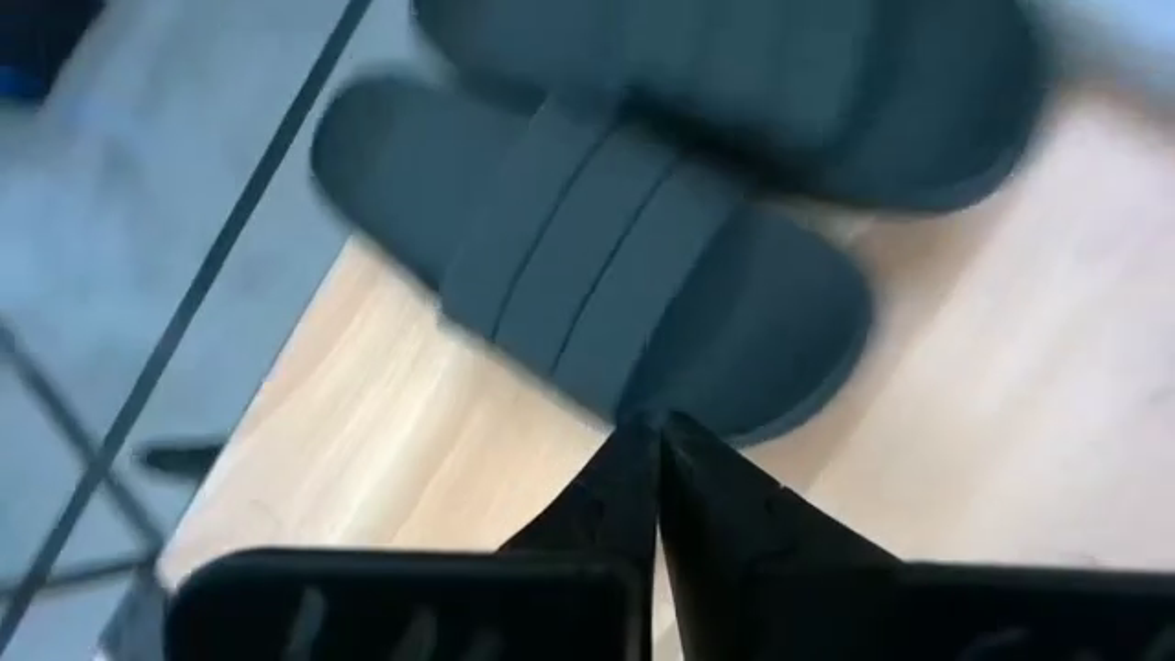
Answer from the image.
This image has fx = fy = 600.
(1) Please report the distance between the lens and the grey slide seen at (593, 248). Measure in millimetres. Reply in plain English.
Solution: From the lens, the grey slide seen at (593, 248) is about 191 millimetres away.
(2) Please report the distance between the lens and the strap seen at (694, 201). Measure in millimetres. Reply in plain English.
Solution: From the lens, the strap seen at (694, 201) is about 186 millimetres away.
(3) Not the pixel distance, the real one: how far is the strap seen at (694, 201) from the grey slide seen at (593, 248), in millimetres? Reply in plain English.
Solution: distance from the strap seen at (694, 201) to the grey slide seen at (593, 248) is roughly 35 millimetres
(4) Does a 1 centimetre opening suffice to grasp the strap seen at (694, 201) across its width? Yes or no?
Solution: no
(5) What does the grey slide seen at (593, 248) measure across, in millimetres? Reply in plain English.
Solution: Side to side, the width of the grey slide seen at (593, 248) is about 87 millimetres.
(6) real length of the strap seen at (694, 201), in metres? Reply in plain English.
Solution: Lengthwise, the strap seen at (694, 201) comes in at around 0.086 metres.
